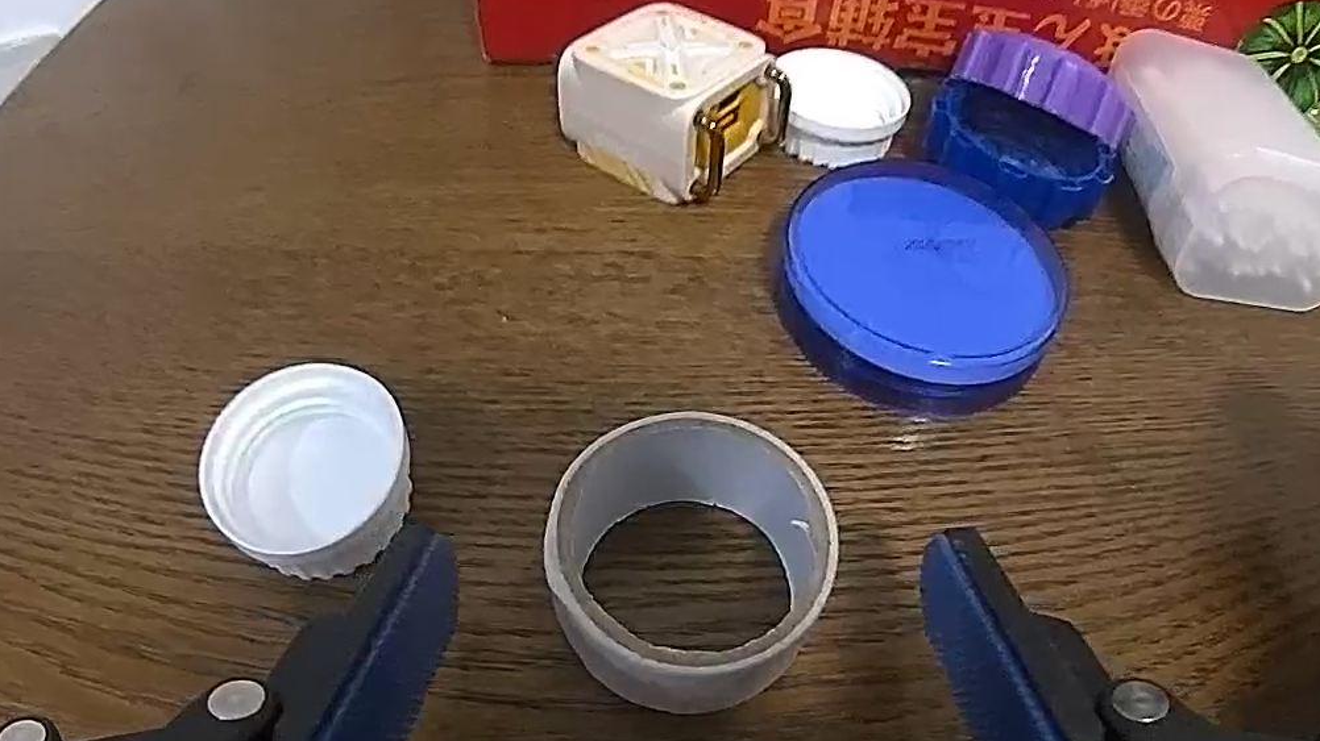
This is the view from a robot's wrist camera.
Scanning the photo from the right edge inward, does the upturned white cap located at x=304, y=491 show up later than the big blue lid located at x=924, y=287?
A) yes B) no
A

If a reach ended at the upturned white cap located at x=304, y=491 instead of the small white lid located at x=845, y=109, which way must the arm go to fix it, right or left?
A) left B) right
B

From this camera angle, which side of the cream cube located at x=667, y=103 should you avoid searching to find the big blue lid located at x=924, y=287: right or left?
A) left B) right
A

